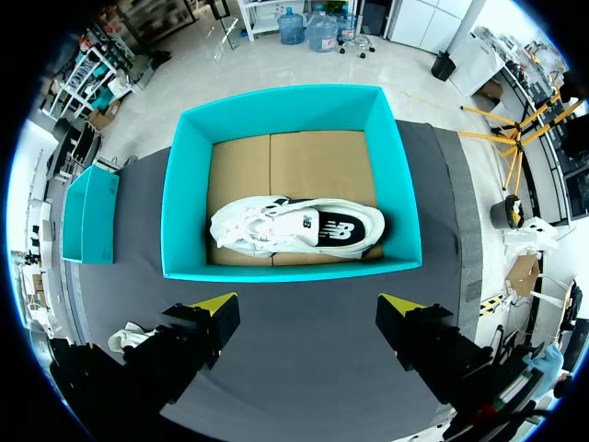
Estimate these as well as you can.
- Turn the image upside down: which of the black insole or the shoebox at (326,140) would now appear higher? Format: JSON
- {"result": "the black insole"}
- In top-left-origin pixel coordinates, is the y of the sneaker minus the y of the shoebox positive or negative? Format: JSON
- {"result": "positive"}
